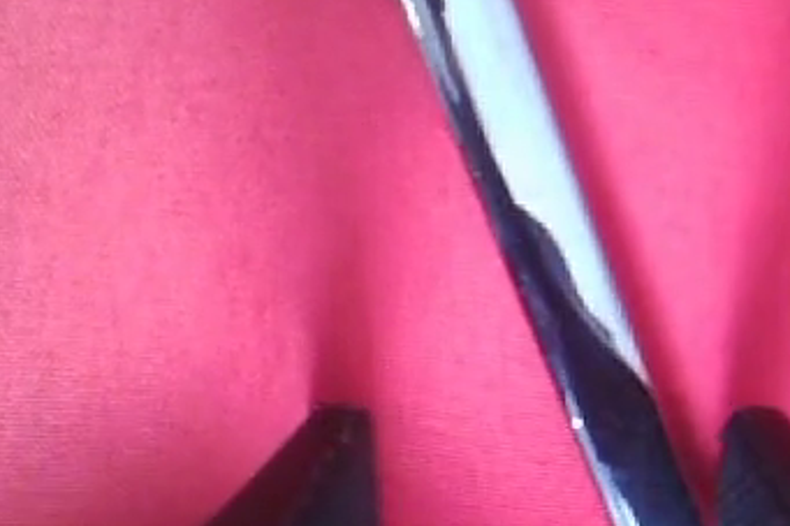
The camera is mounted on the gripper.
What is the distance between the camera and the silver table knife at (x=478, y=128) (millimeters)?
113 mm
I need to point straight at the silver table knife at (x=478, y=128). How much left/right, how much up/down (millimeters)?
8 mm to the left; 39 mm up
